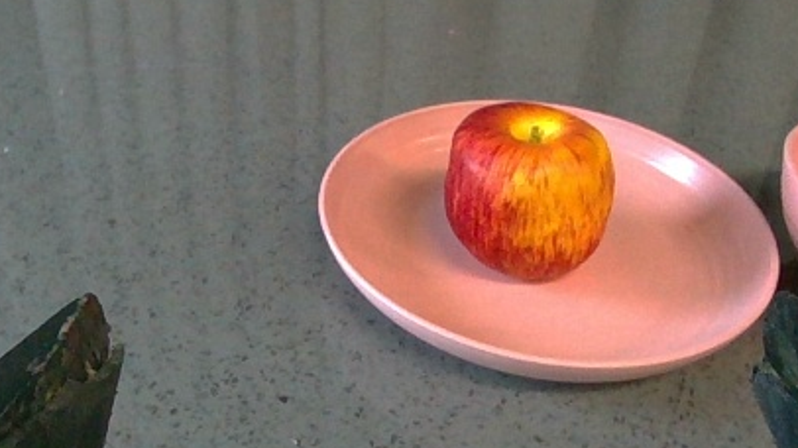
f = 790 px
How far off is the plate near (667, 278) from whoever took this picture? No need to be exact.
About 33 cm.
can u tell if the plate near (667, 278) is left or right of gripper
Right.
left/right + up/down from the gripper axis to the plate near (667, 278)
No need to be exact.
13 cm right and 15 cm down.
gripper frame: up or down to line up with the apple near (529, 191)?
Down.
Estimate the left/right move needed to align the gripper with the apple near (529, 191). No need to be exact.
6 cm right.
